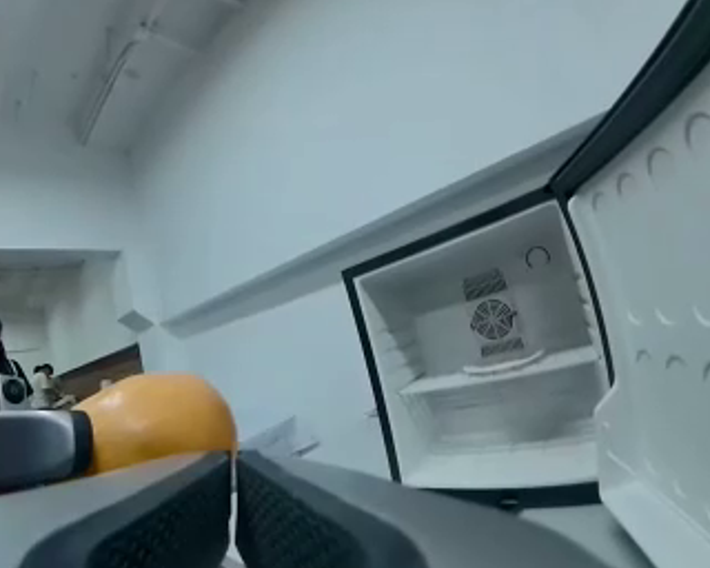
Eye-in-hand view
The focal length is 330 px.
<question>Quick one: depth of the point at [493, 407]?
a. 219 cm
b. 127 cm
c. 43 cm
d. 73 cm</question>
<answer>d</answer>
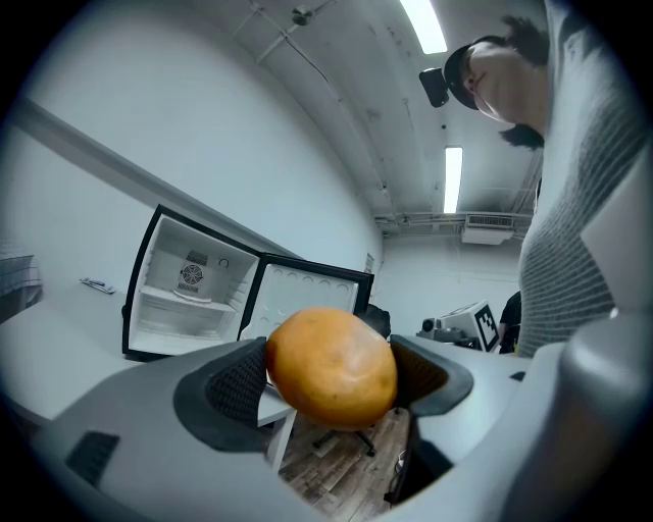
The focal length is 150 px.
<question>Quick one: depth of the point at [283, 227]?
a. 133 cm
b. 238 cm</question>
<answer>a</answer>
